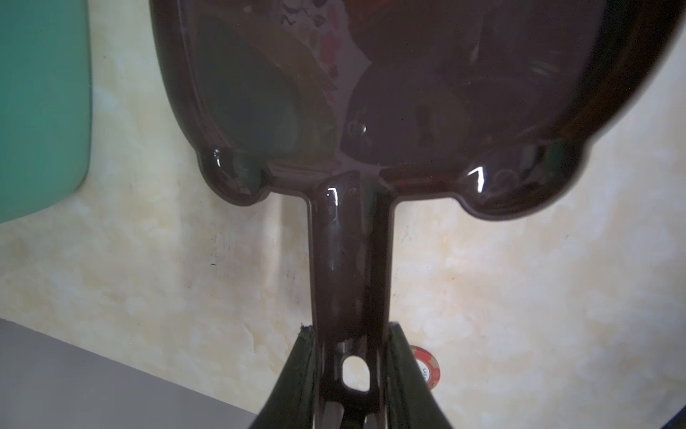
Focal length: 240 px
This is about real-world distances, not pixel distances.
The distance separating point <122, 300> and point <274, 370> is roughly 141 mm.
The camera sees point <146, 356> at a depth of 222 mm.
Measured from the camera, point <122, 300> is 202 mm away.
